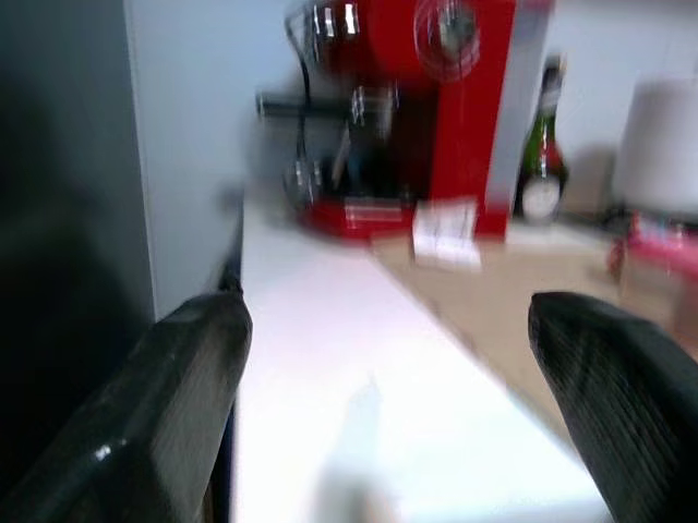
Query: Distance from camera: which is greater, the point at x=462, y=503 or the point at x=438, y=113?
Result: The point at x=438, y=113
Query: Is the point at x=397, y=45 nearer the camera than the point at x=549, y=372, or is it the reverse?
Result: The point at x=549, y=372
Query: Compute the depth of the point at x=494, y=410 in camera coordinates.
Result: 21.8 centimetres
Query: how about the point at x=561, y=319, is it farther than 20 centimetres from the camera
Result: No
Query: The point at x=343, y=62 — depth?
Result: 46.6 centimetres
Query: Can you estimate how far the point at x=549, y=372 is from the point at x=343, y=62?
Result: 44.4 centimetres
